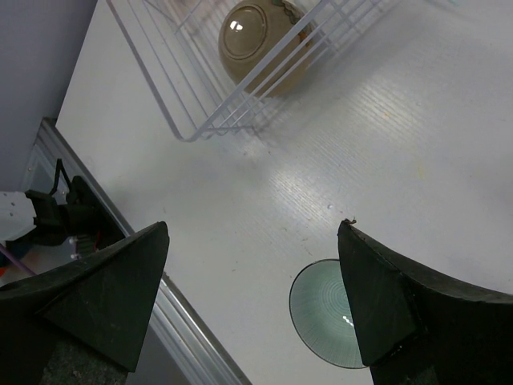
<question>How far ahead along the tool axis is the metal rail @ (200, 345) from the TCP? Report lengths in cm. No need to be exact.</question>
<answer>5 centimeters</answer>
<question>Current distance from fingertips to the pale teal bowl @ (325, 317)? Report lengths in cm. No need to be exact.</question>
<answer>26 centimeters</answer>
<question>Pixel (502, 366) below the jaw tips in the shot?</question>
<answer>yes</answer>
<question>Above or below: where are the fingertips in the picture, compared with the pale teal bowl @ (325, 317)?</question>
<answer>above</answer>
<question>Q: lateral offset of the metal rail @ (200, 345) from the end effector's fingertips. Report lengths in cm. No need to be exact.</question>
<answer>9 centimeters to the left</answer>
